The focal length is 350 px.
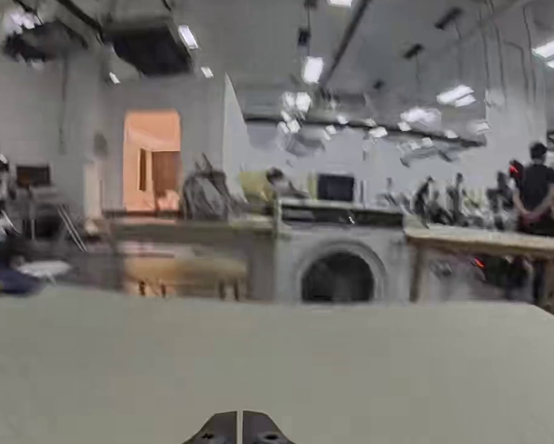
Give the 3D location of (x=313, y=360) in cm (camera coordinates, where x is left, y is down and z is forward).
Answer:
(-7.7, 27.5, 65.9)

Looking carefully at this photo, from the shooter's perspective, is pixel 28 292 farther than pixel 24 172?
No

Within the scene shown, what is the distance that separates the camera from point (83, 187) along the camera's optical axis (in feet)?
18.14

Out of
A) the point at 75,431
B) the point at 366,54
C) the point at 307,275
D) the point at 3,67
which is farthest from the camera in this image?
the point at 366,54

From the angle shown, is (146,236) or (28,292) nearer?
(28,292)

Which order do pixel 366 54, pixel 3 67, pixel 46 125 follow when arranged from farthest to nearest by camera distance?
pixel 366 54
pixel 46 125
pixel 3 67

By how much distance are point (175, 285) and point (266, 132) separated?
731.4 centimetres

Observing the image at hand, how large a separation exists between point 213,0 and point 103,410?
8239 millimetres

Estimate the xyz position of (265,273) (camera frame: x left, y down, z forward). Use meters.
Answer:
(0.053, 0.251, 1.702)

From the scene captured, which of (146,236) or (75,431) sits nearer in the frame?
(75,431)

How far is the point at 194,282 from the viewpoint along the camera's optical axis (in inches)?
66.19

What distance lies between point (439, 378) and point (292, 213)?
1.03 metres

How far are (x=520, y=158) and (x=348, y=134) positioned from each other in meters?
4.07

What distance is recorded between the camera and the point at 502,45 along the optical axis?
18.334ft

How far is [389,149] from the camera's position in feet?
27.28

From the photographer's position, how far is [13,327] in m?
0.61

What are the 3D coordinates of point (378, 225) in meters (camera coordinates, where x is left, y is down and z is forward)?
(-0.458, 0.012, 1.547)

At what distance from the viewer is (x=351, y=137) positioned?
8384 mm

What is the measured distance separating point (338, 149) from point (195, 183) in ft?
23.32

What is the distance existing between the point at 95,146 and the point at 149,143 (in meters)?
1.16

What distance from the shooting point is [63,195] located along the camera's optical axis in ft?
17.95

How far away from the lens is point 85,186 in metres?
5.58

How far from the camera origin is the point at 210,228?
160.8 centimetres
